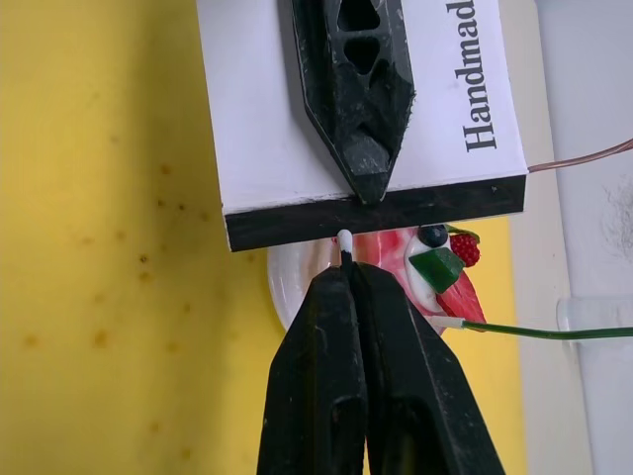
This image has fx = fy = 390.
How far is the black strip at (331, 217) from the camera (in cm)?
12.1
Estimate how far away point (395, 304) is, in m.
0.076
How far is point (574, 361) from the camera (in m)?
0.602
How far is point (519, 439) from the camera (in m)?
0.416
